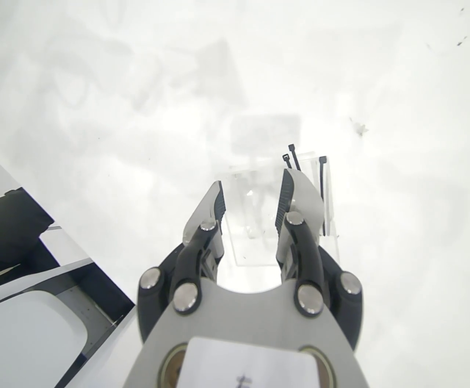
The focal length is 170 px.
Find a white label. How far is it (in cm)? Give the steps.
Pixel: (249, 364)
Edges: (183, 362), (317, 362)
Size in pixels = 317 - 183 = 134 px
Real size ~ 3.6 cm
Depth = focal length * real size / size in pixels = 170 * 3.6 / 134 = 4.6 cm
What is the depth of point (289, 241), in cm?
8.1
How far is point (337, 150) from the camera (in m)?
0.152
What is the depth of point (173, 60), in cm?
16.7
